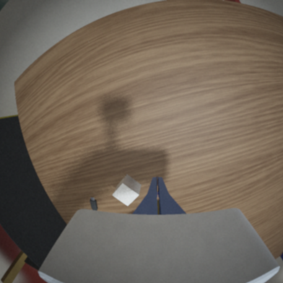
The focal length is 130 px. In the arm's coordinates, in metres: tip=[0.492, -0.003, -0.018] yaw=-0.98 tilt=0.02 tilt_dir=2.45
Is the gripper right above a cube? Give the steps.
Cube: pixel (126, 190)
Where the gripper would land: (157, 163)
Offset right in the picture: about -0.045 m
Offset up in the picture: about -0.033 m
Picture right, in the arm's axes = (cos(yaw), sin(yaw)) = (cos(-0.98), sin(-0.98)) = (0.557, -0.830)
Picture up, in the arm's axes = (-sin(yaw), cos(yaw)) = (0.830, 0.557)
Move = offset right * picture right + offset up * picture up = -0.045 * (0.557, -0.830) + (-0.033) * (0.830, 0.557) = (-0.052, 0.019) m
Target = tip + move = (0.492, -0.003) + (-0.052, 0.019) = (0.440, 0.016) m
Length of the move = sqrt((-0.052)^2 + 0.019^2) = 0.055 m
Lined up (within 0.02 m)? 0.055 >= 0.02, so no
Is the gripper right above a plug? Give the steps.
Plug: pixel (93, 204)
Where the gripper would land: (157, 163)
Offset right in the picture: about -0.124 m
Offset up in the picture: about -0.088 m
Picture right, in the arm's axes = (cos(yaw), sin(yaw)) = (cos(-0.98), sin(-0.98)) = (0.557, -0.830)
Picture up, in the arm's axes = (-sin(yaw), cos(yaw)) = (0.830, 0.557)
Move = offset right * picture right + offset up * picture up = -0.124 * (0.557, -0.830) + (-0.088) * (0.830, 0.557) = (-0.142, 0.054) m
Target = tip + move = (0.492, -0.003) + (-0.142, 0.054) = (0.350, 0.051) m
Length of the move = sqrt((-0.142)^2 + 0.054^2) = 0.152 m
Lined up (within 0.02 m)? 0.152 >= 0.02, so no
